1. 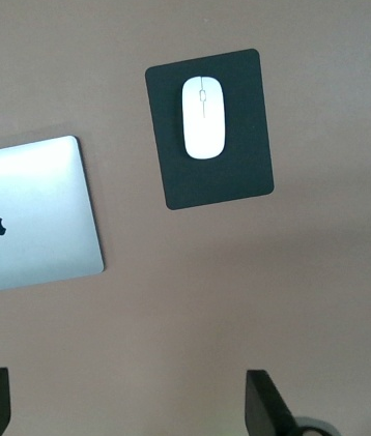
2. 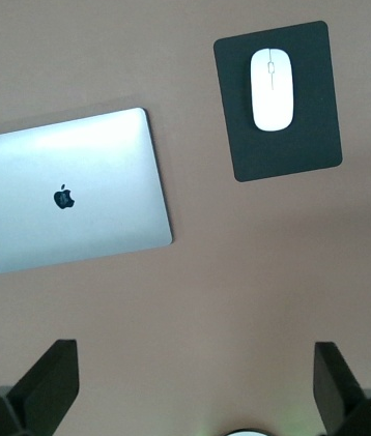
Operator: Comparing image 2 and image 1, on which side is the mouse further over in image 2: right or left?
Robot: Right.
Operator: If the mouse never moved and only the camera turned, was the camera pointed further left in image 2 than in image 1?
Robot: Yes.
